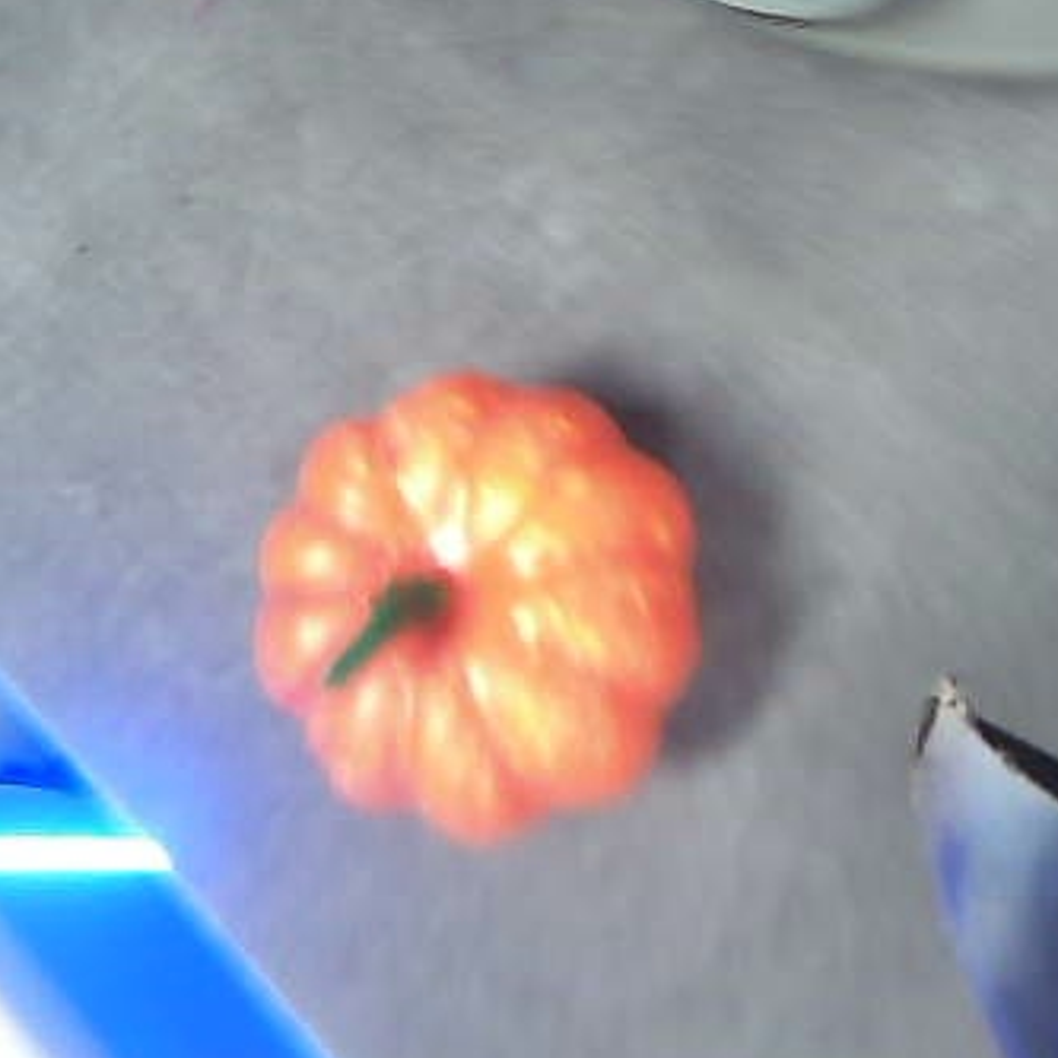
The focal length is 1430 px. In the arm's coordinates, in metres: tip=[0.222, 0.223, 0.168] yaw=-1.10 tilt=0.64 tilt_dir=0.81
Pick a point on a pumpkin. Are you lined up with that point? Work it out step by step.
Pumpkin: pixel (478, 602)
Spot straight below the gripper: (581, 765)
Offset right in the image: about -0.016 m
Offset up in the image: about 0.027 m
Image right, in the arm's axes = (cos(yaw), sin(yaw)) = (cos(-1.10), sin(-1.10)) = (0.454, -0.891)
Image up, in the arm's axes = (-sin(yaw), cos(yaw)) = (0.891, 0.454)
Move = offset right * image right + offset up * image up = -0.016 * (0.454, -0.891) + 0.027 * (0.891, 0.454) = (0.017, 0.027) m
Goal = tip + move = (0.222, 0.223) + (0.017, 0.027) = (0.239, 0.250) m
Length of the move = sqrt(0.017^2 + 0.027^2) = 0.032 m
Lined up (within 0.02 m)? 0.032 >= 0.02, so no
